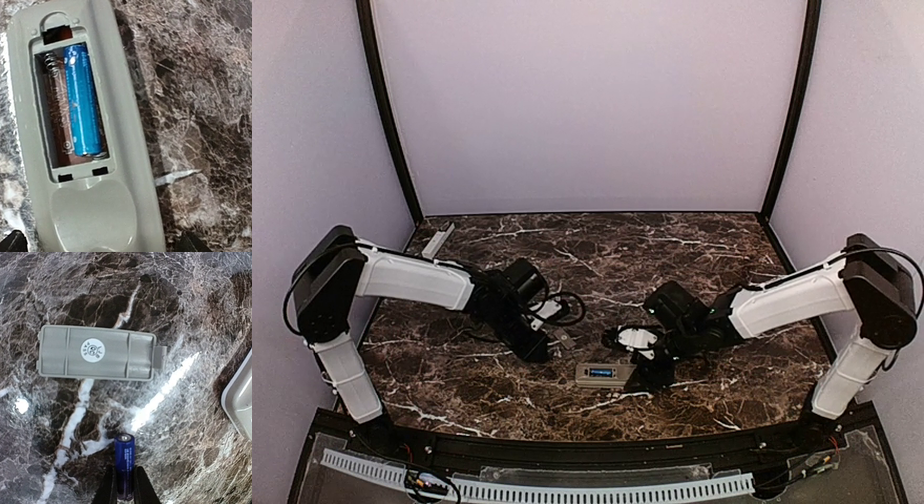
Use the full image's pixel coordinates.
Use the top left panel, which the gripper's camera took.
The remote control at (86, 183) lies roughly 3.1 centimeters from the fingertips.
